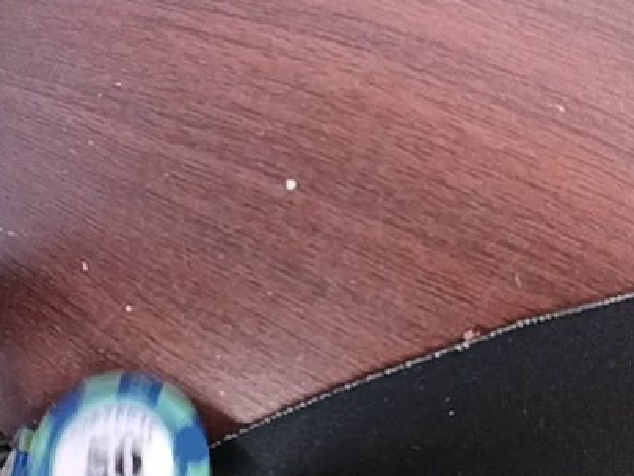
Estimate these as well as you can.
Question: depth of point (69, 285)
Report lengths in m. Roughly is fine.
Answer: approx. 0.12 m

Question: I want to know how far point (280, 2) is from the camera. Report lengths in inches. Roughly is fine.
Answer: approx. 4 in

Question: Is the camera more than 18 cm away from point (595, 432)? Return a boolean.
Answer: false

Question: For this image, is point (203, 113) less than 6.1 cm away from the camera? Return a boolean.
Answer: false

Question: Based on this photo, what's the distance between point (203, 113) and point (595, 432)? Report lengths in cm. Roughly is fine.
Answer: approx. 10 cm

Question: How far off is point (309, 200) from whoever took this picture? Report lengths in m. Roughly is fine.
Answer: approx. 0.10 m

